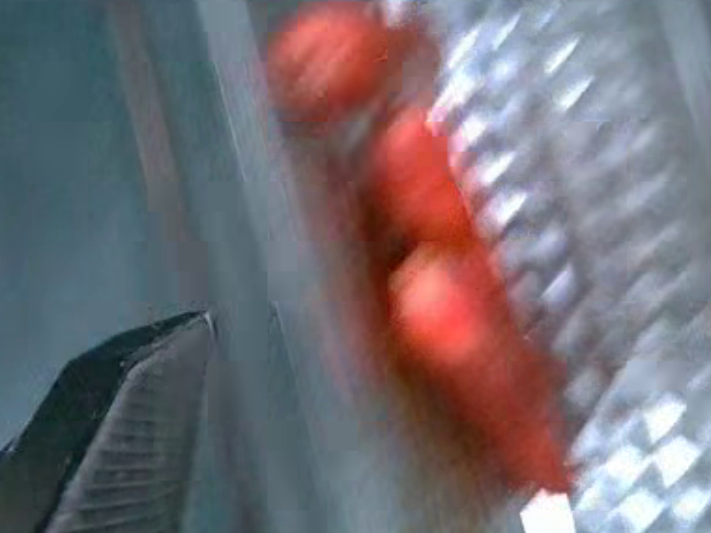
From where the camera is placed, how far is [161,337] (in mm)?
84

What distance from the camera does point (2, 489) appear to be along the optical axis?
0.063 metres

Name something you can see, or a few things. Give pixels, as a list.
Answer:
- sausages (435, 281)

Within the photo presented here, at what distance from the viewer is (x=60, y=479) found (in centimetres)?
6.2

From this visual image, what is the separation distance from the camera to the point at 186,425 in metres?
0.086

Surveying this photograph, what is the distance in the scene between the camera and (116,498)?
6.8 cm

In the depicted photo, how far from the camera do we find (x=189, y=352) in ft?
0.289

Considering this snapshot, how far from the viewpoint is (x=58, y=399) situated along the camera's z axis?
0.238ft
